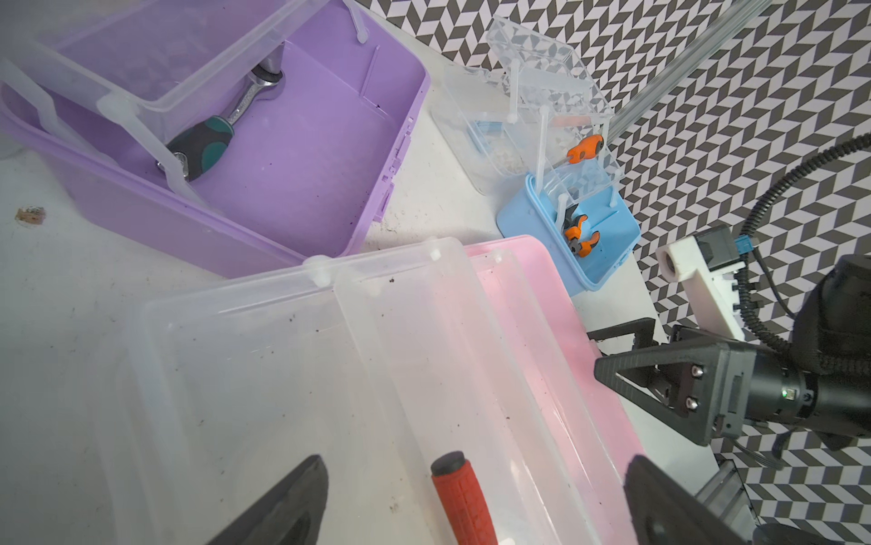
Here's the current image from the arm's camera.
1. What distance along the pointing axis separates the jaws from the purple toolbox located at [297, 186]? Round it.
~22 cm
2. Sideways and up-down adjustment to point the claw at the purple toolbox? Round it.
left by 14 cm, then up by 4 cm
